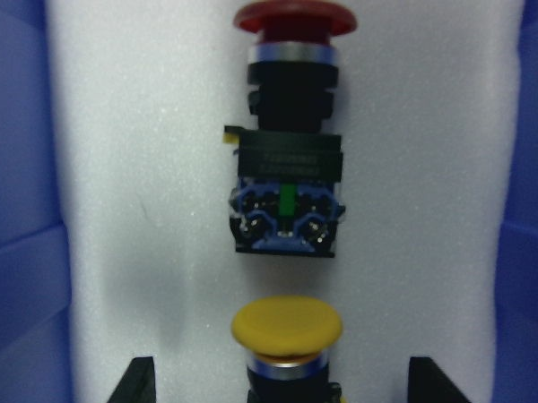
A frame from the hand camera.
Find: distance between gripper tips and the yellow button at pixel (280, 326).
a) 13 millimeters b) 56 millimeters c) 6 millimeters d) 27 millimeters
d) 27 millimeters
